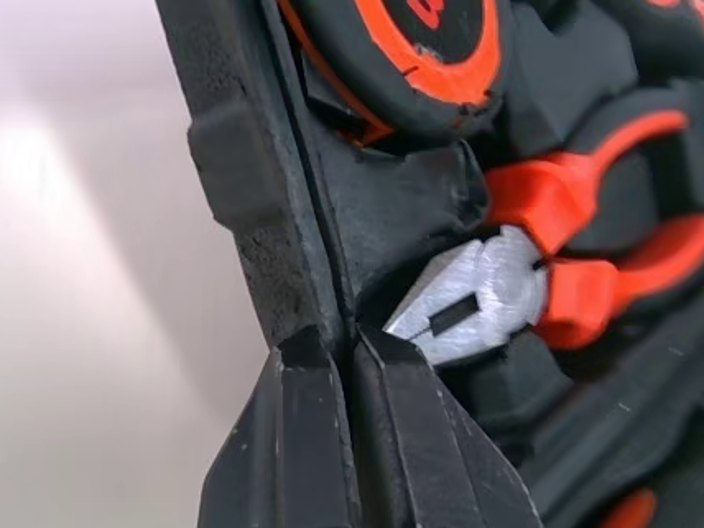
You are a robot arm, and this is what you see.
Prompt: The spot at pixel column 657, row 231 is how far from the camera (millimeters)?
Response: 170 millimeters

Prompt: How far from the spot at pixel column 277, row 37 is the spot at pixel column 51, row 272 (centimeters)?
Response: 9.9 centimeters

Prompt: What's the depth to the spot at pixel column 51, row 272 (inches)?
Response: 6.2 inches

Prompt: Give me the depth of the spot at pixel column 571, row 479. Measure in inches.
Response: 4.8 inches

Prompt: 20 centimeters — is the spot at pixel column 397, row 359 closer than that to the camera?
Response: Yes

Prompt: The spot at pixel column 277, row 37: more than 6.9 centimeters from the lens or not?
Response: Yes

